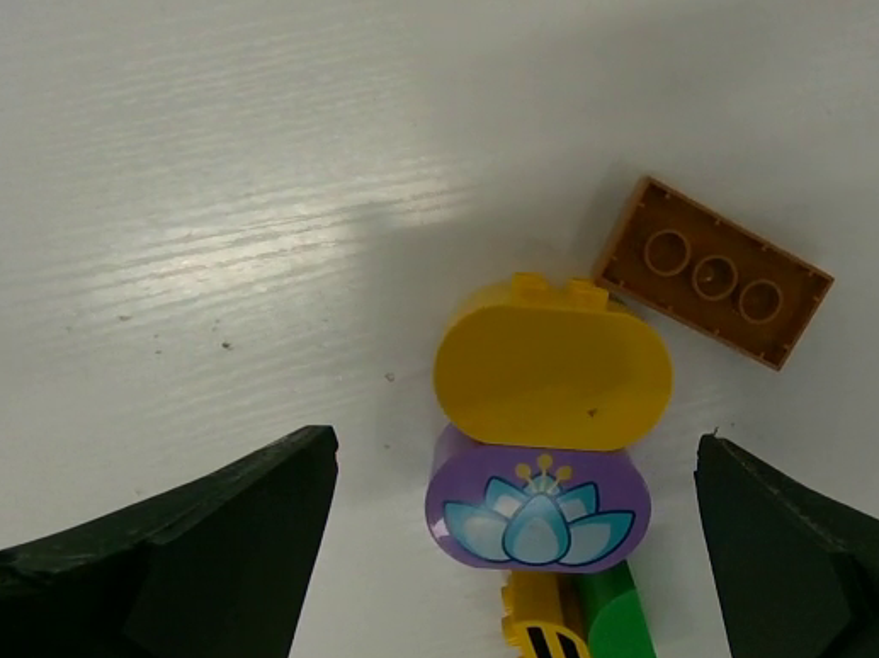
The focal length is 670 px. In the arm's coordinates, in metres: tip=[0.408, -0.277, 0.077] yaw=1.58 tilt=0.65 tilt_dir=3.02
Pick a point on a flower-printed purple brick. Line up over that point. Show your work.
Flower-printed purple brick: at (507, 507)
Spot straight below the gripper: (506, 411)
Gap right in the picture ≈ 0.001 m
Gap up in the picture ≈ -0.028 m
Picture right, in the arm's axes = (cos(yaw), sin(yaw)) = (cos(1.58), sin(1.58)) = (-0.009, 1.000)
Picture up, in the arm's axes = (-sin(yaw), cos(yaw)) = (-1.000, -0.009)
Move = gap right × picture right + gap up × picture up = 0.001 × (-0.009, 1.000) + (-0.028) × (-1.000, -0.009) = (0.028, 0.001) m
Goal = tip + move = (0.408, -0.277) + (0.028, 0.001) = (0.436, -0.276) m
Length of the move = √(0.028² + 0.001²) = 0.028 m
Lined up already (within 0.02 m)? 0.028 ≥ 0.02, so no
